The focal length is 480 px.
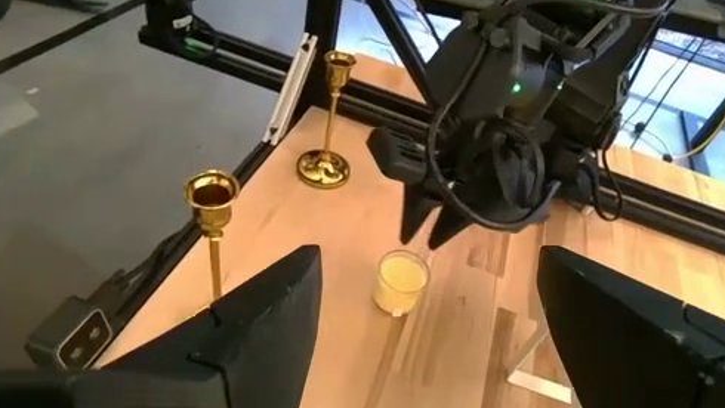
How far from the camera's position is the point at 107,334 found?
16.10 inches

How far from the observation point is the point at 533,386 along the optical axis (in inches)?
17.75

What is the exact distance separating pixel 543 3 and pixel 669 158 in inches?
95.35

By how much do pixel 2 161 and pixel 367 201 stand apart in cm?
161.7

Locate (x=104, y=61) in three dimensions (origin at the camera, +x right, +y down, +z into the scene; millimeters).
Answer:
(-1131, -630, 2140)

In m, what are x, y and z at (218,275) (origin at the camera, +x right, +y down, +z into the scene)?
(-0.105, 0.052, 0.362)

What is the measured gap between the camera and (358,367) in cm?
44.0

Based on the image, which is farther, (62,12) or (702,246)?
(62,12)

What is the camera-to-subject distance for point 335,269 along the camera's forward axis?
0.509 m

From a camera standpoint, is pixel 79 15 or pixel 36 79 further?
pixel 79 15

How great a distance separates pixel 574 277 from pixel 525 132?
0.307 m

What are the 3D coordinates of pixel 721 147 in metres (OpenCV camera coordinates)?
(1.978, -0.312, 2.481)

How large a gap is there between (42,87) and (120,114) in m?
0.345

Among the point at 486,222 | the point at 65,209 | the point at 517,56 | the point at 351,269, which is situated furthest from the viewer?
the point at 65,209

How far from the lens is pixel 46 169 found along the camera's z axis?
166.7 centimetres

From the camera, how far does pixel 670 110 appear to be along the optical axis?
104.10 inches

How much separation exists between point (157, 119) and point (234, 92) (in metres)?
0.361

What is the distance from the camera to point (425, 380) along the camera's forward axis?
0.440 metres

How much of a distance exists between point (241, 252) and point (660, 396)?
1.543 feet

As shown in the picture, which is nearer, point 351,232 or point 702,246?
point 351,232

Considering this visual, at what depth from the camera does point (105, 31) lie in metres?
2.302

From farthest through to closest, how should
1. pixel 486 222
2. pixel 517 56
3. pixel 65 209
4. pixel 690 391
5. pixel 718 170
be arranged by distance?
pixel 718 170
pixel 65 209
pixel 486 222
pixel 517 56
pixel 690 391

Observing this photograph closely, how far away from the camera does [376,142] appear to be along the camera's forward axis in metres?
0.386
